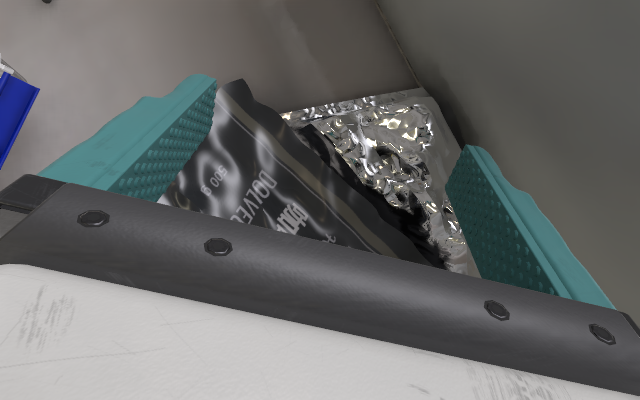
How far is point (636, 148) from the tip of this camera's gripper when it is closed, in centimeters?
17.1

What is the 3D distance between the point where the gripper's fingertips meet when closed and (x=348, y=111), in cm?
23.5

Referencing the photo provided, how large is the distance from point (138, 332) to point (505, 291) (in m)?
0.07

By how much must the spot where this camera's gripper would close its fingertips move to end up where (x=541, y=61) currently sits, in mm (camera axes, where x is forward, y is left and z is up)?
(75, -132, 59)

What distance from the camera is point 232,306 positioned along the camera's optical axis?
0.06 metres

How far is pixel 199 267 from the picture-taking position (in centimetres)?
6.4

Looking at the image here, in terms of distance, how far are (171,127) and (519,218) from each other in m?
0.11

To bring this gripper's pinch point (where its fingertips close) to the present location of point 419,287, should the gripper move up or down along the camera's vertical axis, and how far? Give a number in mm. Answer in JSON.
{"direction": "down", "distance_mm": 44}

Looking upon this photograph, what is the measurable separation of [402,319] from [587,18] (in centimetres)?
22.6

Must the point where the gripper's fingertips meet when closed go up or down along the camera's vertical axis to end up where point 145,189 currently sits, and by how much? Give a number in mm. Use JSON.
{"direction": "down", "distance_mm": 25}

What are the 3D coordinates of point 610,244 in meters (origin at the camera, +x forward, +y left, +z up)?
(0.280, -0.198, -0.030)

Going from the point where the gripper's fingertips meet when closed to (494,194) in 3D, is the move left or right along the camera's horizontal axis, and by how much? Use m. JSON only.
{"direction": "right", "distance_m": 0.054}

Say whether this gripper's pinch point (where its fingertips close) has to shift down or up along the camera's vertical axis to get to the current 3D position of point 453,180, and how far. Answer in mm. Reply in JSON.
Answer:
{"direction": "down", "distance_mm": 20}

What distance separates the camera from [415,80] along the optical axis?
1.409 feet

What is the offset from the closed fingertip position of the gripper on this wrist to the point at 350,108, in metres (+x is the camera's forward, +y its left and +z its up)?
(0.233, -0.023, 0.064)

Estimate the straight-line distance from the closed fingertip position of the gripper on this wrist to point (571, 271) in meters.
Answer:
0.11

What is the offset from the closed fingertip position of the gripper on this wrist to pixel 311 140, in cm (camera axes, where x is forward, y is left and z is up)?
(21.9, 1.6, 3.0)

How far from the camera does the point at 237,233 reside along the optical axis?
0.07 meters

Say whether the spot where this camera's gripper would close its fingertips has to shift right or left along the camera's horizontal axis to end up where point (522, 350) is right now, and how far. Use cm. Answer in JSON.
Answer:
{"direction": "right", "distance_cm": 2.5}

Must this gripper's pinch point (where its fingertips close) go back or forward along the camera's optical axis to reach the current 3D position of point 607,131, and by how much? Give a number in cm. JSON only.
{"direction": "forward", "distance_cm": 5.4}
